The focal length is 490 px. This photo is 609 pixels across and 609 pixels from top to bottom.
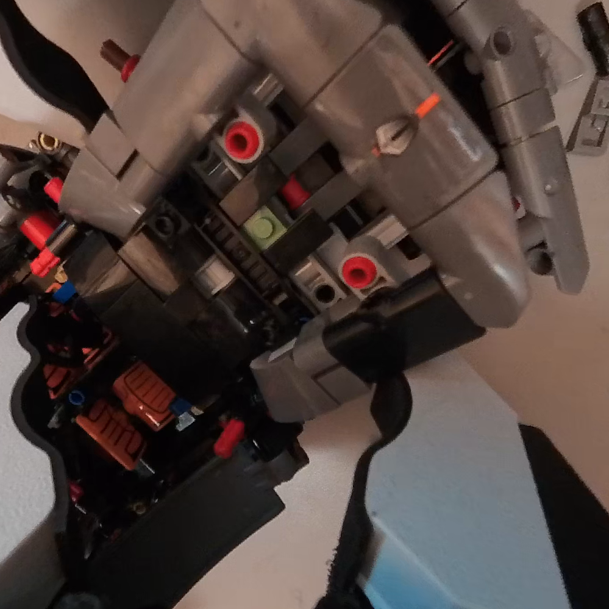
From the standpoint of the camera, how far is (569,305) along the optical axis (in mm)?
165

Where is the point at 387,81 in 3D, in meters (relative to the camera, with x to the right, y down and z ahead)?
(0.009, -0.029, 0.071)

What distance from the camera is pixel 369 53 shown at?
0.070 m

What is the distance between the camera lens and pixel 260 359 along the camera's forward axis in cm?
11.2

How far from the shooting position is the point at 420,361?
0.097 metres

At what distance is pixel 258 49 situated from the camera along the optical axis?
0.071 meters

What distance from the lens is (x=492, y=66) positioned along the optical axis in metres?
0.123

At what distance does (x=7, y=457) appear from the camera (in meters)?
0.070

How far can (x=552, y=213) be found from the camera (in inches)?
5.21

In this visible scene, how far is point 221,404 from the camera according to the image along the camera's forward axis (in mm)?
136
